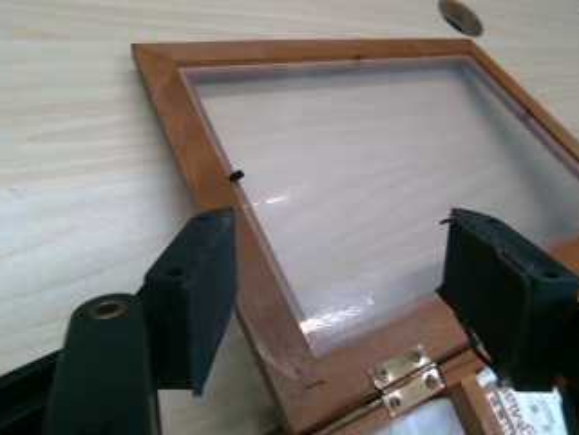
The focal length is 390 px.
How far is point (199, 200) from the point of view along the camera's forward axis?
15.7 centimetres

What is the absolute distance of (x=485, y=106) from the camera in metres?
0.30

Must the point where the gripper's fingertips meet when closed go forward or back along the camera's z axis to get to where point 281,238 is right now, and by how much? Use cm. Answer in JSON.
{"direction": "forward", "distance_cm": 8.3}

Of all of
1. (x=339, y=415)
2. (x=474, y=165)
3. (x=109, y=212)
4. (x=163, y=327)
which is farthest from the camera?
(x=474, y=165)

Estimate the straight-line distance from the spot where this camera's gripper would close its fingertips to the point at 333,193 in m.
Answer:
0.11

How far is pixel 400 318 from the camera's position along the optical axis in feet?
0.48

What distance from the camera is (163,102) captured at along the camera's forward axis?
18.4 centimetres

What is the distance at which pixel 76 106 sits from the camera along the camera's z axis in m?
0.19

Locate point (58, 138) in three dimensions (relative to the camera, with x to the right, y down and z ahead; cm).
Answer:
(-10.5, -3.6, 18.4)

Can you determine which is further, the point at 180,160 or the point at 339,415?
the point at 180,160

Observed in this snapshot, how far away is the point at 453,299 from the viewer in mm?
92

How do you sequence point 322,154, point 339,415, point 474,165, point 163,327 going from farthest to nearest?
point 474,165 → point 322,154 → point 339,415 → point 163,327

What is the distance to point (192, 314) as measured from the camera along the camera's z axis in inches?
2.72

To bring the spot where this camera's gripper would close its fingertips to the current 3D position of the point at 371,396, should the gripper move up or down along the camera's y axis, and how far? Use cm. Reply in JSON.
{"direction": "down", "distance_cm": 5.1}

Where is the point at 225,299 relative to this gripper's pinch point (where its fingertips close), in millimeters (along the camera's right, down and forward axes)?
(-29, 10, -27)

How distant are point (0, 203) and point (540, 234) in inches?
11.74

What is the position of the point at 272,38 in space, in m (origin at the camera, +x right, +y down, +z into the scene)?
(-0.011, -0.117, 0.259)

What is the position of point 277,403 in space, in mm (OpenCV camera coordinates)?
(-4, 58, 122)

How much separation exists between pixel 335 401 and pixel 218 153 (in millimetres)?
111

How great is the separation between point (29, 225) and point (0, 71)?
0.268 feet

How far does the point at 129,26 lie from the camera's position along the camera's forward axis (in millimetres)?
226

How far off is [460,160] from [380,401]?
0.633ft

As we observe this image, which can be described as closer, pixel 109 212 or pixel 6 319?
pixel 6 319

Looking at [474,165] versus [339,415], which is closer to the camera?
[339,415]

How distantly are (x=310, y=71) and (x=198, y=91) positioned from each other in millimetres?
70

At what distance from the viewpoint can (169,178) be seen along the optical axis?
0.630 ft

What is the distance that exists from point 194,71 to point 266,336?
0.473ft
